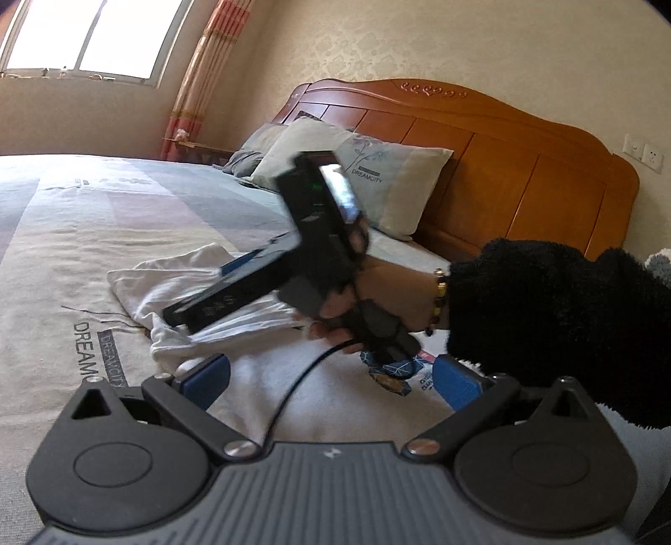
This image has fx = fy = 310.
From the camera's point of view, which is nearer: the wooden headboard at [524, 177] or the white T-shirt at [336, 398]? The white T-shirt, I think.
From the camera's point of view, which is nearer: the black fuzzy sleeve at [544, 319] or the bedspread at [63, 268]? The black fuzzy sleeve, I think.
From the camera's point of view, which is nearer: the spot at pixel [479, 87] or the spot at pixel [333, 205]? The spot at pixel [333, 205], I think.
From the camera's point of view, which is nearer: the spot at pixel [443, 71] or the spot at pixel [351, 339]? The spot at pixel [351, 339], I think.
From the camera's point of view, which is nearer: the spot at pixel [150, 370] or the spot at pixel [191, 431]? The spot at pixel [191, 431], I think.
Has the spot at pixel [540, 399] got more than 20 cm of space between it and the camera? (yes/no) No.
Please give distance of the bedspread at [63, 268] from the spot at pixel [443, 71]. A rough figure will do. Somewhere around 153 cm.
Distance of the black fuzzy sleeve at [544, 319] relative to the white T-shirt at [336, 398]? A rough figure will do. Looks like 18 cm.
